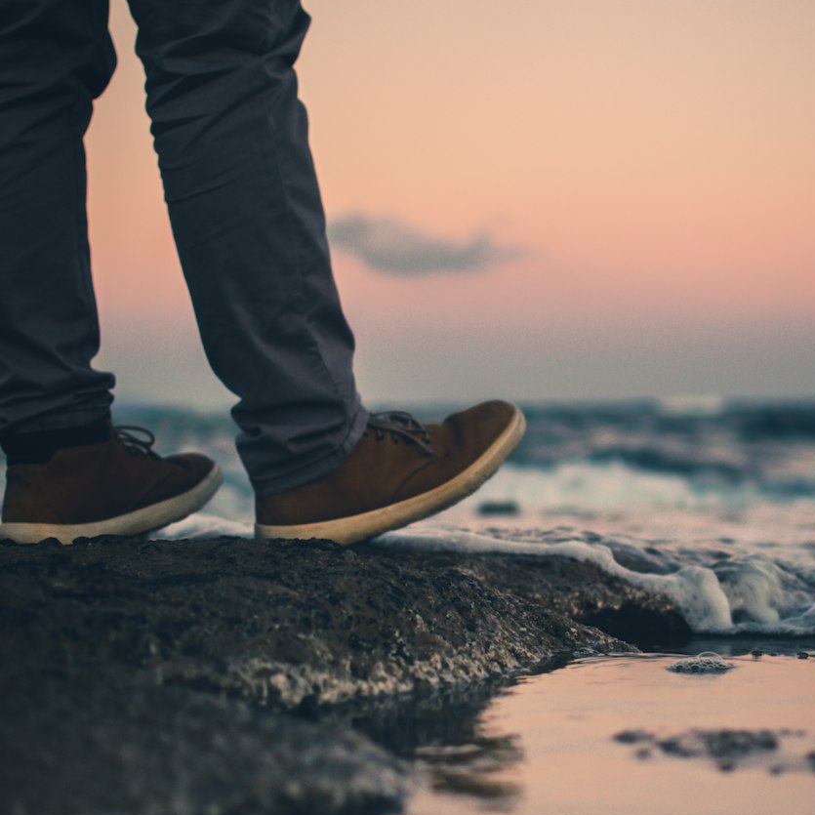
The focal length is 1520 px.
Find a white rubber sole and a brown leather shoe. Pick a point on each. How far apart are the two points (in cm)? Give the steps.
White rubber sole: pixel (415, 505), depth ≈ 152.6 cm
Brown leather shoe: pixel (395, 476), depth ≈ 152.2 cm
Difference across the image ≈ 3.4 cm
Depth difference = 152.6 − 152.2 = 0.4 cm
Total distance = √(difference across the image² + depth difference²) = √(3.4² + 0.4²) = 3.4 cm
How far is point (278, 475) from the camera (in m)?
1.485
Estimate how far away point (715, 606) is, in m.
1.765
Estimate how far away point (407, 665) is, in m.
1.352
